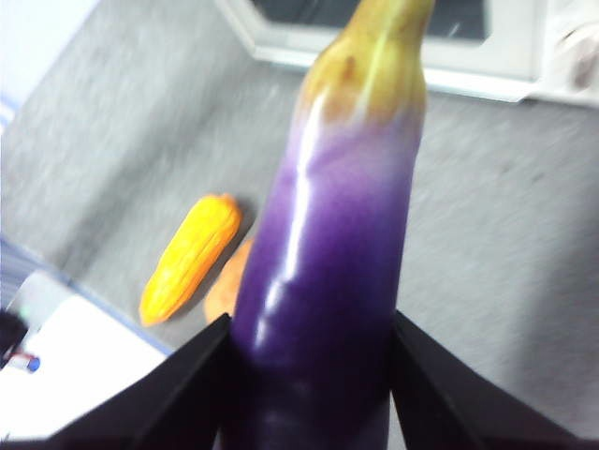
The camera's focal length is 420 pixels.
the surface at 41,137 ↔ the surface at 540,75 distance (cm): 67
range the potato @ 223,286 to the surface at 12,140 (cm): 56
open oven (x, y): no open oven in this image
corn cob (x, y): 192,254
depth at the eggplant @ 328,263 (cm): 9
